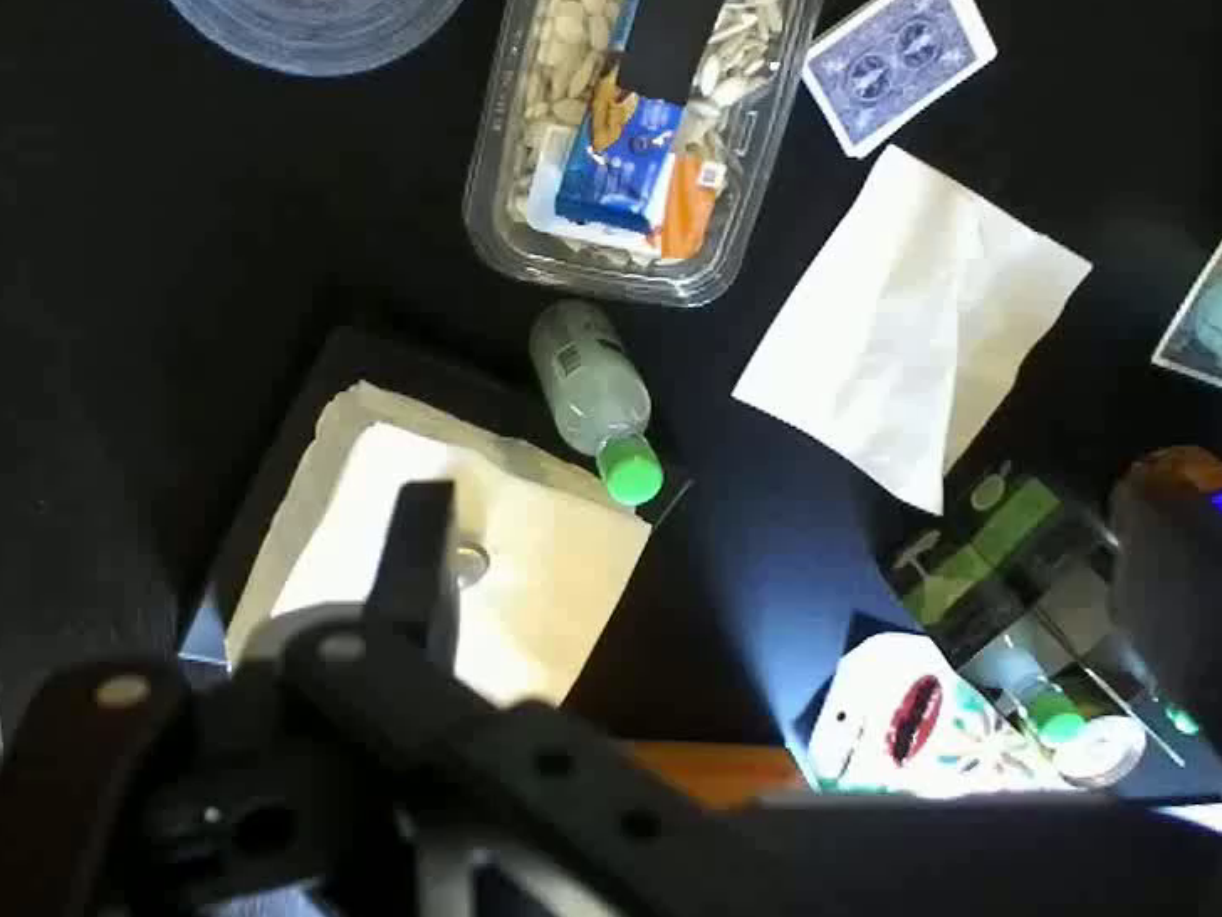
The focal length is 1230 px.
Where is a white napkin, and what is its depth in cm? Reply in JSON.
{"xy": [924, 306], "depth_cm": 70.0}
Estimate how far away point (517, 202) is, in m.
0.587
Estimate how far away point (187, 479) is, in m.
0.686
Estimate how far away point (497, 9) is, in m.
0.606
